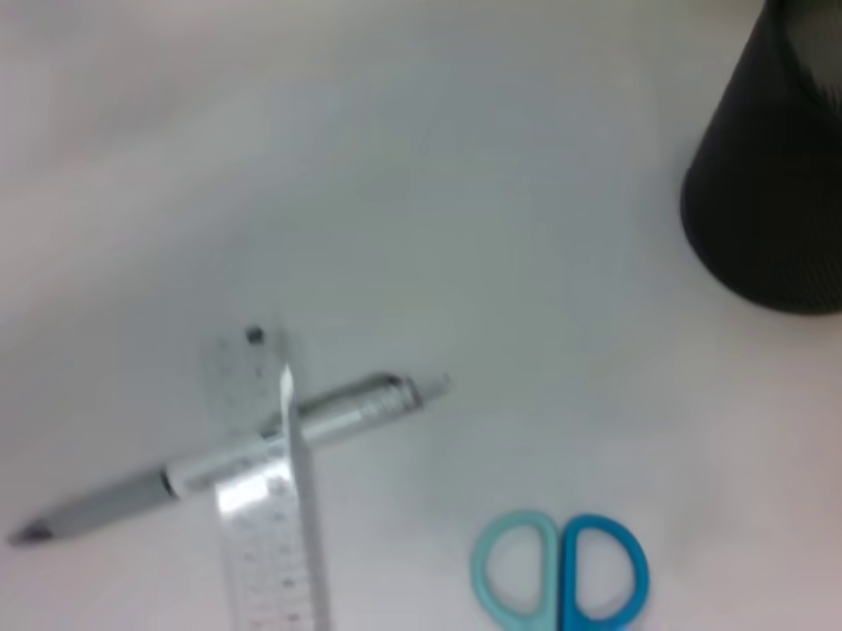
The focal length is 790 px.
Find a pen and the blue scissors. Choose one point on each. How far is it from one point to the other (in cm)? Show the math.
Pen: at (372, 401), depth ≈ 26.2 cm
Blue scissors: at (559, 552), depth ≈ 24.8 cm
Difference in the image plane ≈ 7.4 cm
Depth difference = 26.2 − 24.8 = 1.4 cm
Total distance = √(difference in the image plane² + depth difference²) = √(7.4² + 1.4²) = 7.5 cm
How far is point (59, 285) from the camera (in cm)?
29.4
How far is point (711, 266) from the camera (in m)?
0.272
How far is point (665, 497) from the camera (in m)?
0.252
